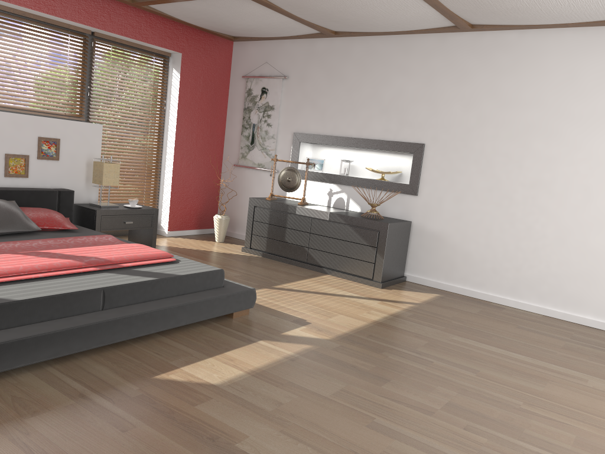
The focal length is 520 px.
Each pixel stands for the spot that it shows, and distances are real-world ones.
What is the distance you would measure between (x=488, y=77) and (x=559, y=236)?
1.55 metres

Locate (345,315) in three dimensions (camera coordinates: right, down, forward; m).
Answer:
(0.32, 0.65, 3.86)

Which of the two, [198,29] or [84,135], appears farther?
[198,29]

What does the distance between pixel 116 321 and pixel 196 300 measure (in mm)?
568

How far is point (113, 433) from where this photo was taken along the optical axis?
1998 mm

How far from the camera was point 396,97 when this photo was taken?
526 cm

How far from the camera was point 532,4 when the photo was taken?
11.7ft

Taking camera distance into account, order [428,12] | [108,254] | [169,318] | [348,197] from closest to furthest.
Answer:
[169,318], [108,254], [428,12], [348,197]

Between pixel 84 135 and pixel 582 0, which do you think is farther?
pixel 84 135

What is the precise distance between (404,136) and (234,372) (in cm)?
334

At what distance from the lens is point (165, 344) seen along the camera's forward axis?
2.93 m

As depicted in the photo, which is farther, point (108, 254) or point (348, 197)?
point (348, 197)

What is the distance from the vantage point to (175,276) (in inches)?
126

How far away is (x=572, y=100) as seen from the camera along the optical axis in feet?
14.2

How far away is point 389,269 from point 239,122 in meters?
2.82

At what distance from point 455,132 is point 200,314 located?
304 cm

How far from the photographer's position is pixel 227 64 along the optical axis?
6.49m

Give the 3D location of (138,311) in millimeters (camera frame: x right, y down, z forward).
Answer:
(-894, 459, 2857)

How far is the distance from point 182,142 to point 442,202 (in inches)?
120

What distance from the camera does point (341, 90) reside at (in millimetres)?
5632

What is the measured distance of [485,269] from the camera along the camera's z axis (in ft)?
15.8

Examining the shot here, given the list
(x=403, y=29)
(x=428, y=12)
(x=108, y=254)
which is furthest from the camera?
(x=403, y=29)

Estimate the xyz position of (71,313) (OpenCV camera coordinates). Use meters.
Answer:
(-1.17, 0.44, 2.67)
